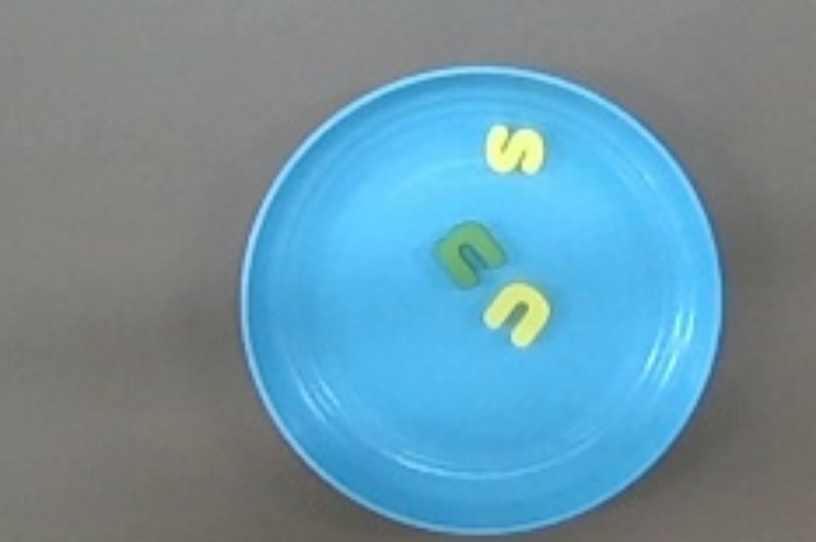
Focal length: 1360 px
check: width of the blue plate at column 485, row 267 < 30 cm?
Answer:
yes
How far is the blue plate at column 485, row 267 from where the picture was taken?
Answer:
57.3 cm
